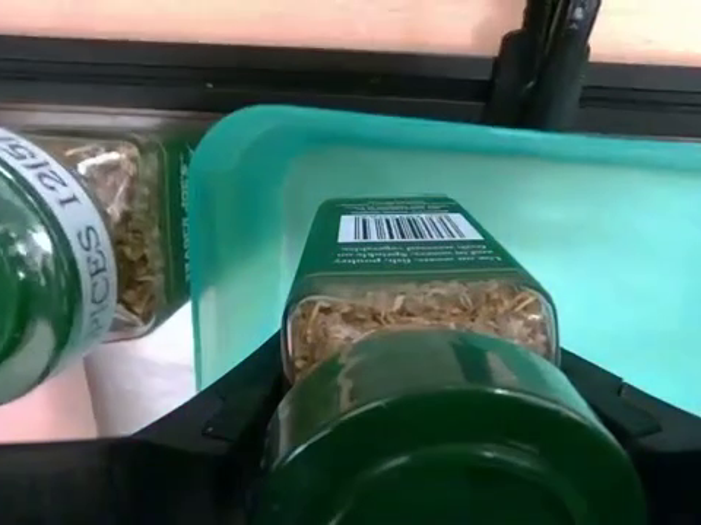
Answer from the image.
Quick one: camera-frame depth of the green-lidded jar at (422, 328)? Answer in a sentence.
I'd estimate 7 cm.

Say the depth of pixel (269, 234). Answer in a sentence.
Pixel (269, 234) sits about 17 cm away.

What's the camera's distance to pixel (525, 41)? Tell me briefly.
Roughly 13 cm from the viewpoint.

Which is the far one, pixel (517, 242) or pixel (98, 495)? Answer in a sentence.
Pixel (517, 242) is deeper.

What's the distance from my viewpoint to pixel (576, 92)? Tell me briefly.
About 13 cm from the camera.

